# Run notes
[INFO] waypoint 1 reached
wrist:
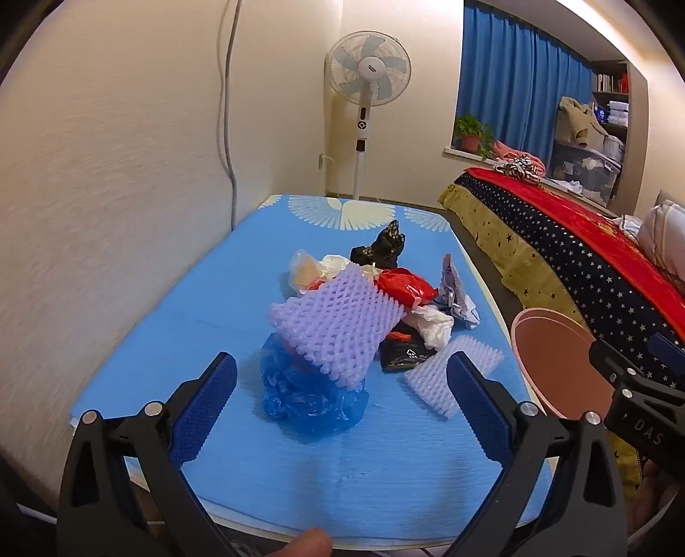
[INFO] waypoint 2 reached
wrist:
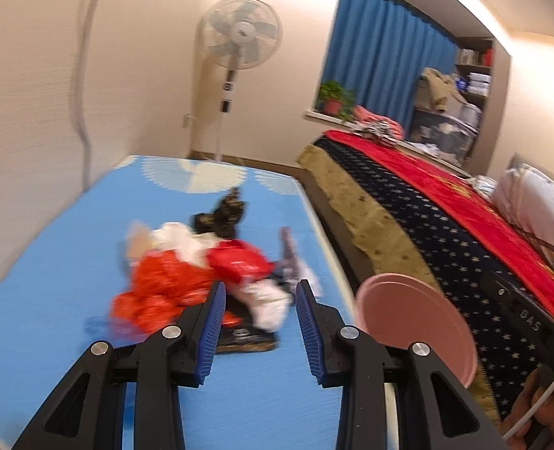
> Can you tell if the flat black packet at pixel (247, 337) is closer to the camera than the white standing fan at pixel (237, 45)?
Yep.
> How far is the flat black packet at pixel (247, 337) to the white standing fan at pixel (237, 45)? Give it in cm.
134
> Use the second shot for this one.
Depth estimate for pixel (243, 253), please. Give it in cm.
27
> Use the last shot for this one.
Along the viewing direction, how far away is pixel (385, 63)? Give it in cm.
191
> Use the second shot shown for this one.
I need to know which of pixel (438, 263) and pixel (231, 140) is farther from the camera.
pixel (231, 140)
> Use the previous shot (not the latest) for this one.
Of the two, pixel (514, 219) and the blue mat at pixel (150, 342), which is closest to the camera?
blue mat at pixel (150, 342)
